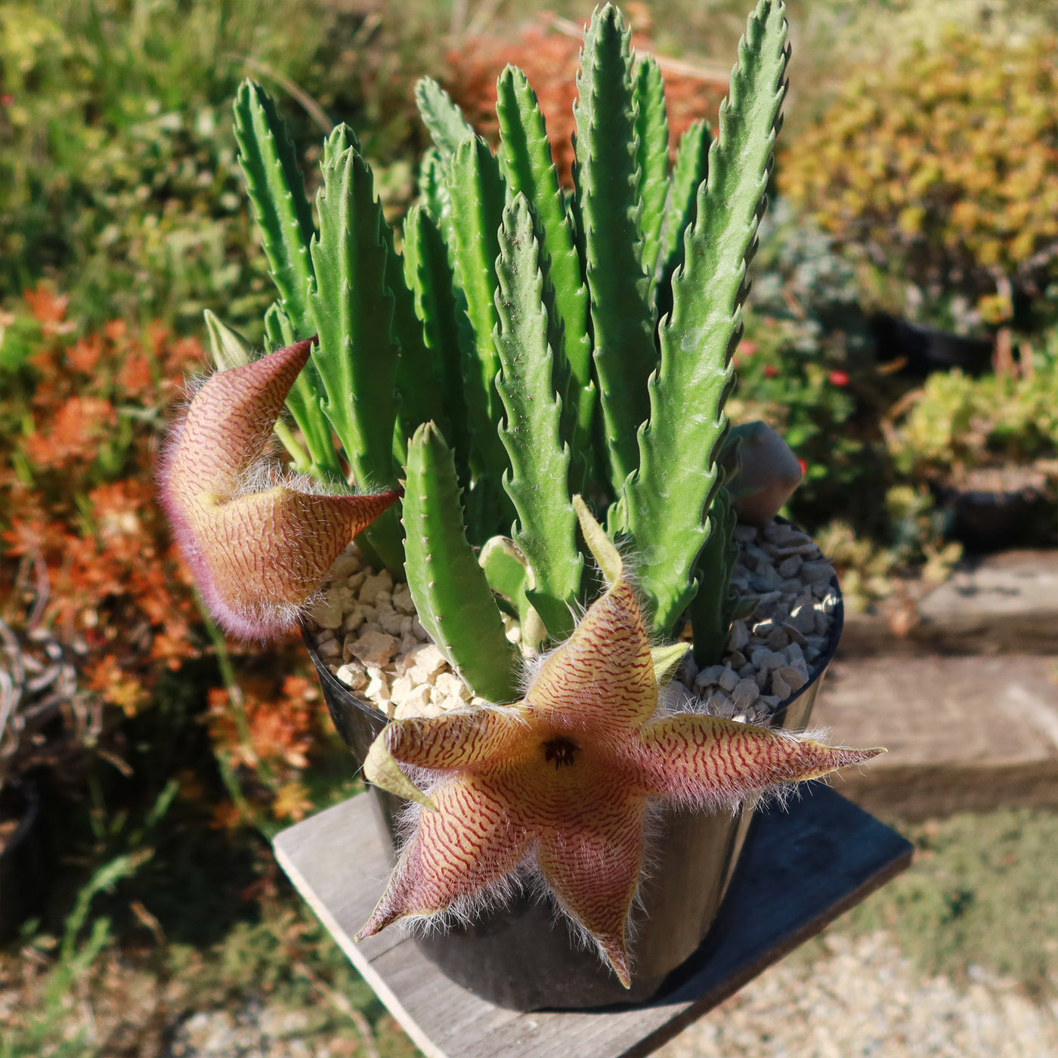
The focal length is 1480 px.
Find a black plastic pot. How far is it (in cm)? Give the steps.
Location: (536, 928)
Edges: (417, 941), (730, 873)
Apparent span = √((730 − 417)² + (941 − 873)²) = 320 px
True span ≈ 10.5 cm
Distance = focal length × true span / apparent span = 1480 × 10.5 / 320 = 48.6 cm
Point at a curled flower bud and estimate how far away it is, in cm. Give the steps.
Location: (245, 513)
Edges: (230, 369), (276, 634)
Apparent span = √((276 − 230)² + (634 − 369)²) = 269 px
True span ≈ 7.8 cm
Distance = focal length × true span / apparent span = 1480 × 7.8 / 269 = 42.9 cm
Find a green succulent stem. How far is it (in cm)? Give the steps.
Location: (533, 426)
Edges: (515, 198), (558, 639)
Apparent span = √((558 − 515)² + (639 − 198)²) = 443 px
True span ≈ 12.5 cm
Distance = focal length × true span / apparent span = 1480 × 12.5 / 443 = 41.8 cm
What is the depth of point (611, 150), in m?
0.424
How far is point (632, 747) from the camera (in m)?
0.410
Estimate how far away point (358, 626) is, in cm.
49.6
